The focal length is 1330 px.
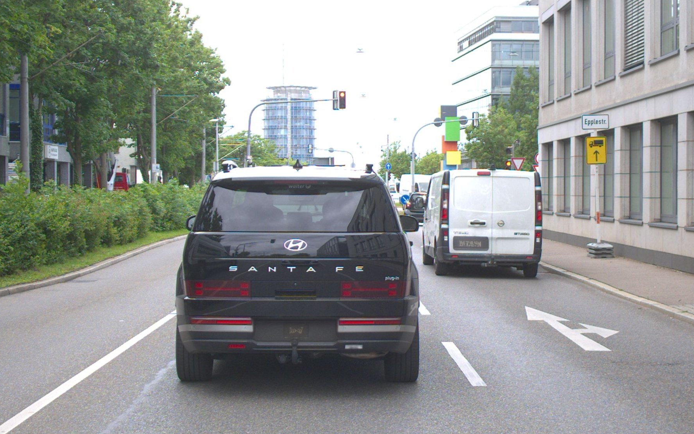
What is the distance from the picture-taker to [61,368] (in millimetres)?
11789

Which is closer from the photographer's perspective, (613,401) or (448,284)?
(613,401)

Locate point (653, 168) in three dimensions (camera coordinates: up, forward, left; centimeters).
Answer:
(95, 2676, -614)

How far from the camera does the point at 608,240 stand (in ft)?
103

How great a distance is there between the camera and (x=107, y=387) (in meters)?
10.5

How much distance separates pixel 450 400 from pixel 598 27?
1001 inches

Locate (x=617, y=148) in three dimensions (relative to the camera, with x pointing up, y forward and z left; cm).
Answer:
(159, 3119, -630)

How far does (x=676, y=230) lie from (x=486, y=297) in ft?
22.0

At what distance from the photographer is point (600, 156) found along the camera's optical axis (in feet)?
94.3

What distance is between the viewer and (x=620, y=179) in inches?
1231

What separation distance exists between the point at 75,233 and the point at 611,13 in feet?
44.4

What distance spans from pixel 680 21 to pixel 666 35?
384mm

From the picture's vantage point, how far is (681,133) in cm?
2592

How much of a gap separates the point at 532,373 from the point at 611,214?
20424mm

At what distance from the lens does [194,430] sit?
877cm

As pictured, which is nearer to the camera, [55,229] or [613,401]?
[613,401]

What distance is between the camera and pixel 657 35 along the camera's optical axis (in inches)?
1036

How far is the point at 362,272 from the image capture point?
930cm

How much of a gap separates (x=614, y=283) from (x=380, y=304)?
1351 cm

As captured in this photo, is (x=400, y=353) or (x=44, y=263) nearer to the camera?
(x=400, y=353)

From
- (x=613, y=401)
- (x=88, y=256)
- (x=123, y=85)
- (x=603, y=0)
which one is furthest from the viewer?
(x=123, y=85)

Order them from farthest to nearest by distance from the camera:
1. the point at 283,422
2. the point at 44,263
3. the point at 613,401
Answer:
the point at 44,263 → the point at 613,401 → the point at 283,422

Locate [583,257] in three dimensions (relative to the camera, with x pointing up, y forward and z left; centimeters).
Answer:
(-88, 2937, -519)
